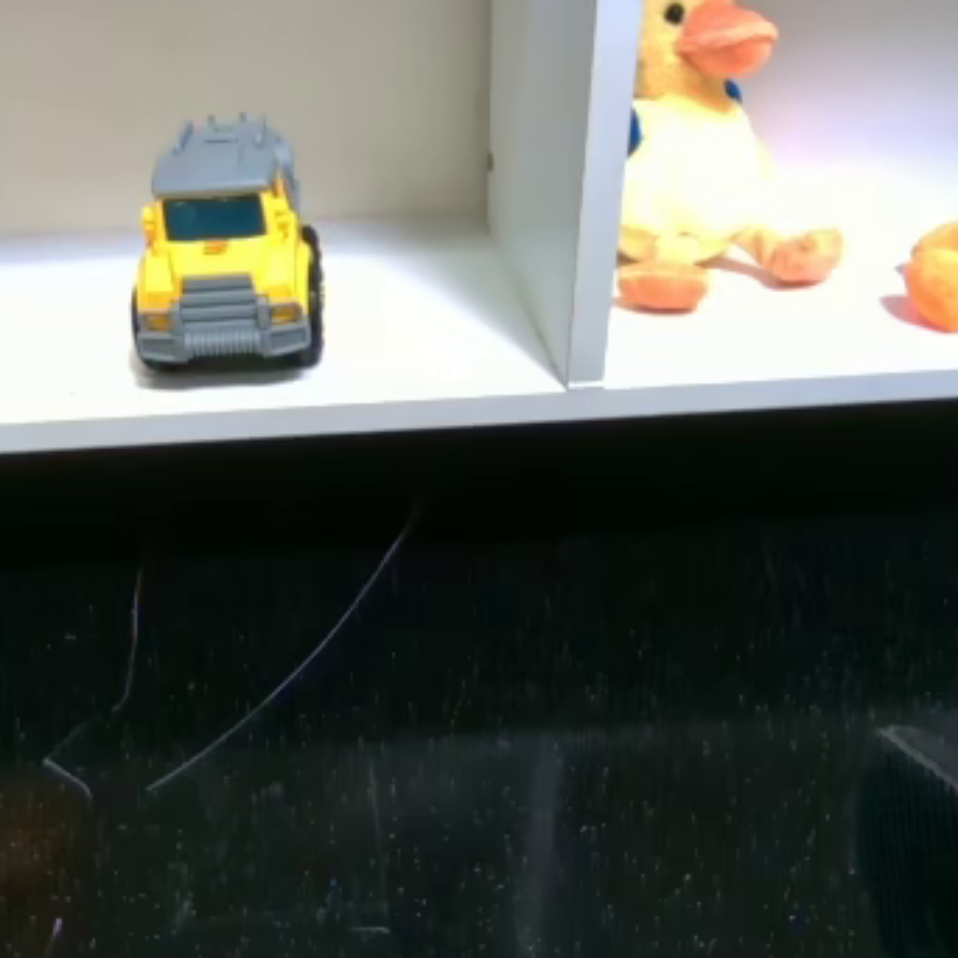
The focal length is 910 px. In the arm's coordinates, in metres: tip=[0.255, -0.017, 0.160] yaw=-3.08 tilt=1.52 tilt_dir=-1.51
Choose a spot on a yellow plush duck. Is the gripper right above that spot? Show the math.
Yellow plush duck: pixel (698, 211)
Spot straight below the gripper: below the picture
Gap right in the picture ~ 0.112 m
Gap up in the picture ~ 0.312 m
Picture right, in the arm's axes = (cos(yaw), sin(yaw)) = (cos(-3.08), sin(-3.08)) = (-0.998, -0.062)
Picture up, in the arm's axes = (-sin(yaw), cos(yaw)) = (0.062, -0.998)
Move = gap right * picture right + gap up * picture up = 0.112 * (-0.998, -0.062) + 0.312 * (0.062, -0.998) = (-0.092, -0.318) m
Target = tip + move = (0.255, -0.017) + (-0.092, -0.318) = (0.163, -0.335) m
Distance to move = sqrt((-0.092)**2 + (-0.318)**2) = 0.331 m
Lined up (within 0.02 m)? 0.331 >= 0.02, so no
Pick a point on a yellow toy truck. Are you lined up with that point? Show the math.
Yellow toy truck: pixel (231, 261)
Spot straight below the gripper: below the picture
Gap right in the picture ~ -0.056 m
Gap up in the picture ~ 0.217 m
Picture right, in the arm's axes = (cos(yaw), sin(yaw)) = (cos(-3.08), sin(-3.08)) = (-0.998, -0.062)
Picture up, in the arm's axes = (-sin(yaw), cos(yaw)) = (0.062, -0.998)
Move = gap right * picture right + gap up * picture up = -0.056 * (-0.998, -0.062) + 0.217 * (0.062, -0.998) = (0.069, -0.213) m
Target = tip + move = (0.255, -0.017) + (0.069, -0.213) = (0.324, -0.230) m
Distance to move = sqrt(0.069**2 + (-0.213)**2) = 0.224 m
Lined up (within 0.02 m)? 0.224 >= 0.02, so no
